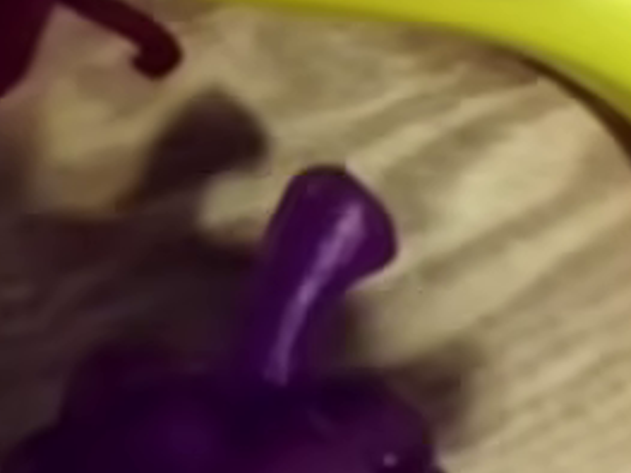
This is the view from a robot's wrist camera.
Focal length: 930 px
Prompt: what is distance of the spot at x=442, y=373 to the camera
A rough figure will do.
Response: Looks like 175 mm.

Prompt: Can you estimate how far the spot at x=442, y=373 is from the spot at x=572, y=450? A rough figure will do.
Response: It's about 36 mm.

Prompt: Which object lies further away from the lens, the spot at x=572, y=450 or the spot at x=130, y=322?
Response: Looks like the spot at x=572, y=450.

